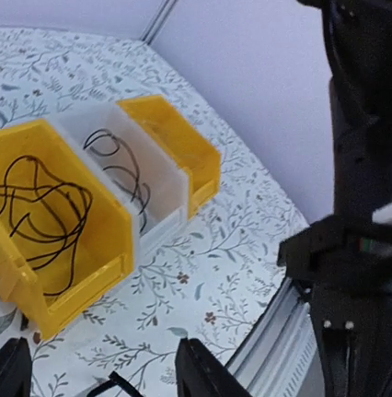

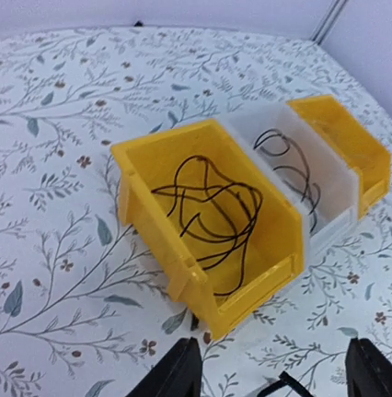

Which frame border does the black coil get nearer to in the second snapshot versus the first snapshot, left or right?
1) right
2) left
1) right

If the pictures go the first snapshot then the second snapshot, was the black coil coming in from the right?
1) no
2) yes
1) no

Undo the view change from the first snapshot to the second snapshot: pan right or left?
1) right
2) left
1) right

